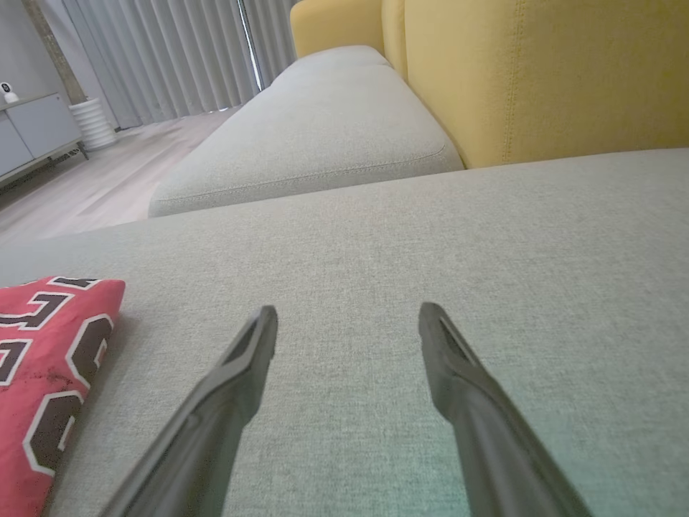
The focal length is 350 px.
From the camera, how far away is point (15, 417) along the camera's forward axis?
0.491 ft

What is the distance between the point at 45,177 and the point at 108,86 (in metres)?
1.456

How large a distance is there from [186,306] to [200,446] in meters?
0.193

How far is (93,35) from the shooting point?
10.785 ft

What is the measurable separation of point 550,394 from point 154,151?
2.934 metres

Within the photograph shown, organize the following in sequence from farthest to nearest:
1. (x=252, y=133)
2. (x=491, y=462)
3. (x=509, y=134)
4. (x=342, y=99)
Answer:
(x=342, y=99)
(x=252, y=133)
(x=509, y=134)
(x=491, y=462)

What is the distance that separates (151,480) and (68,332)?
0.173 meters

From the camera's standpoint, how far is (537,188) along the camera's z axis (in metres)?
0.307

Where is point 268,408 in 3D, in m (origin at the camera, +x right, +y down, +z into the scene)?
(-0.036, 0.072, 0.163)

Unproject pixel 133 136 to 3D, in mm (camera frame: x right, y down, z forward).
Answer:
(-1940, -1124, 3307)

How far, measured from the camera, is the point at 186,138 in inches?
107.04

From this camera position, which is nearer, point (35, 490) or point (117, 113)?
point (35, 490)

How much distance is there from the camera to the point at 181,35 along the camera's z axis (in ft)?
10.772

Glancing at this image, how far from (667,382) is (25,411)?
0.286m

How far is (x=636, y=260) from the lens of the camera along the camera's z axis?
206 millimetres

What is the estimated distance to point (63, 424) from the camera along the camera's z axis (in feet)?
0.531

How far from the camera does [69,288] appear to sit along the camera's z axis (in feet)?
0.671

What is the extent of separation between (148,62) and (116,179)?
196.4cm

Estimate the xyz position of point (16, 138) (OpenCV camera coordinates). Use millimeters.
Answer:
(-2067, -758, 2205)

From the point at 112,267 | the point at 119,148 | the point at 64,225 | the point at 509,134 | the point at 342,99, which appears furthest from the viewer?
the point at 119,148

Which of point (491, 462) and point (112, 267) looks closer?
point (491, 462)

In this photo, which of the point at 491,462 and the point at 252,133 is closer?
the point at 491,462

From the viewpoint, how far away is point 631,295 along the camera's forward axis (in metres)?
0.184
